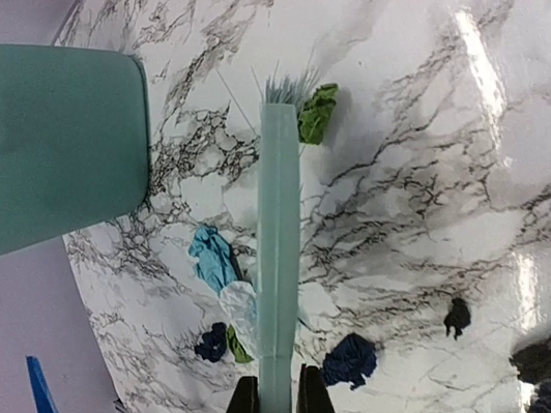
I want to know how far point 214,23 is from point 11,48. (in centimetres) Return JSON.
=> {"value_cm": 18.0}
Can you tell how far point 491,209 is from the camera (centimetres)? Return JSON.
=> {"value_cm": 16.9}
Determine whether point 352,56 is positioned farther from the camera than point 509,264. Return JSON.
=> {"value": true}
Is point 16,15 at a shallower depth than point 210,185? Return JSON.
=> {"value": false}
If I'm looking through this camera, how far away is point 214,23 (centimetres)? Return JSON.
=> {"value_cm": 26.2}
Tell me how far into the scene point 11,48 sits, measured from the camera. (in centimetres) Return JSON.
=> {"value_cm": 22.6}
